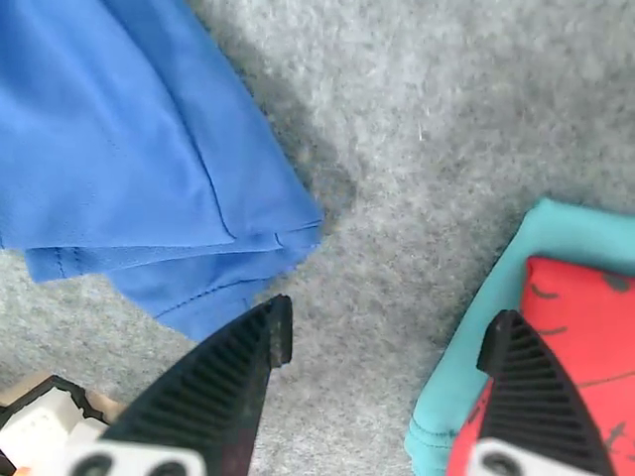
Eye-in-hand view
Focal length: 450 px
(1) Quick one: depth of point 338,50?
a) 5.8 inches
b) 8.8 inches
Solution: a)
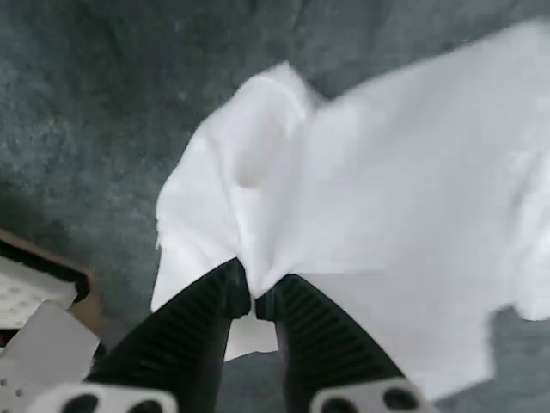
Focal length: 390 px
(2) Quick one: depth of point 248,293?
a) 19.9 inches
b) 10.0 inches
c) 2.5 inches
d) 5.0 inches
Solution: d)
